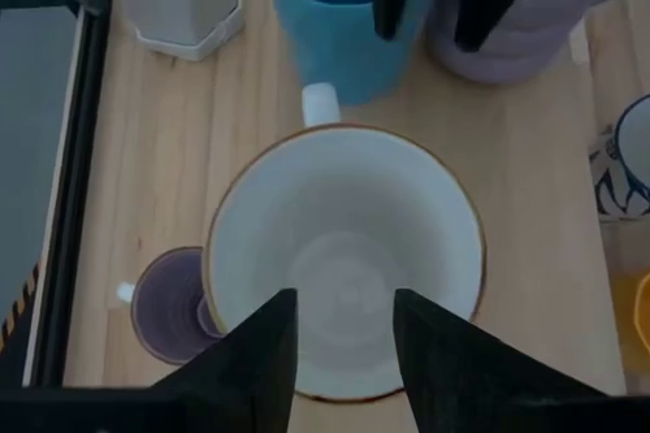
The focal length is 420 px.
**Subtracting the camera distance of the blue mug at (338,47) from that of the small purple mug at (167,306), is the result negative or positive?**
Positive.

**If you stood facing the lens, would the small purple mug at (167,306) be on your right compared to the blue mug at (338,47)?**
Yes.

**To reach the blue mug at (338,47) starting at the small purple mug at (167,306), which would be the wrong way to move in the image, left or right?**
Left.

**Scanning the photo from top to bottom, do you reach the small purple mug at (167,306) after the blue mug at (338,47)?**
Yes.

